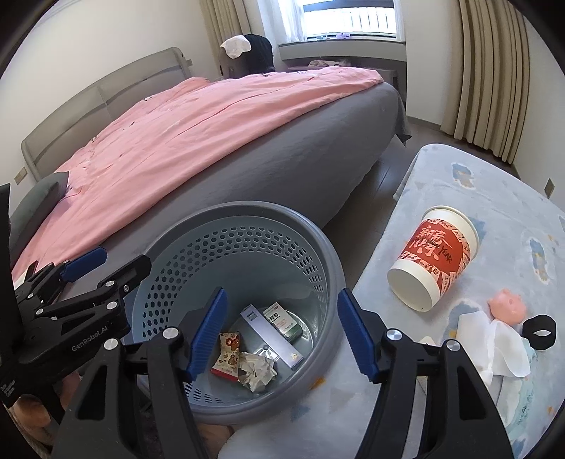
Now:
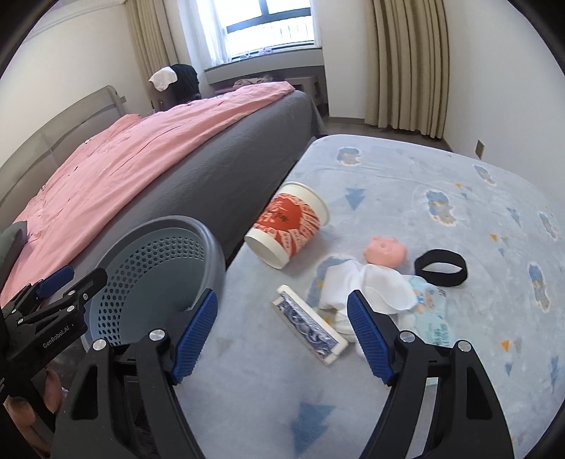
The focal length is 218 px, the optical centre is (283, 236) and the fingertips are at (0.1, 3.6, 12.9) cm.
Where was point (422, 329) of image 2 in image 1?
[522, 394]
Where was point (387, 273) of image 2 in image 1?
[511, 334]
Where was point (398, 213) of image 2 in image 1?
[512, 260]
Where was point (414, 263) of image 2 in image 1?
[523, 322]
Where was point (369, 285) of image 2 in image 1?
[497, 345]
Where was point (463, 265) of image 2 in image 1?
[554, 332]
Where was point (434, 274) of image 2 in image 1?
[532, 337]
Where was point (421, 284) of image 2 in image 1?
[529, 349]
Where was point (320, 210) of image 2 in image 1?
[473, 250]
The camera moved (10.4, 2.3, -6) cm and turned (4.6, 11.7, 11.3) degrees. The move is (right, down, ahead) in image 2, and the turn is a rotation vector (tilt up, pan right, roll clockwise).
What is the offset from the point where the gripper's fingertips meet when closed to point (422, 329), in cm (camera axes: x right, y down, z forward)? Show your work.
Match in image 1: (522, 394)
Lens distortion: too large to triangulate
Estimated depth ≈ 14.3 cm
Right of the camera ≈ 11.7 cm
Down from the camera ≈ 7.8 cm
From the fingertips = (right, down, depth) − fingertips = (11.7, 7.8, 14.3) − (0.1, 3.6, 12.9) = (11.6, 4.2, 1.4) cm
Is that point where the fingertips would close? no
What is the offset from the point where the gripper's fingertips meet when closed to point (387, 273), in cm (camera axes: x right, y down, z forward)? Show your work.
Match in image 1: (511, 334)
Lens distortion: too large to triangulate
Estimated depth ≈ 19.5 cm
Right of the camera ≈ 10.4 cm
Down from the camera ≈ 3.7 cm
From the fingertips = (right, down, depth) − fingertips = (10.4, 3.7, 19.5) − (0.1, 3.6, 12.9) = (10.3, 0.1, 6.6) cm
Is that point where the fingertips would close? no
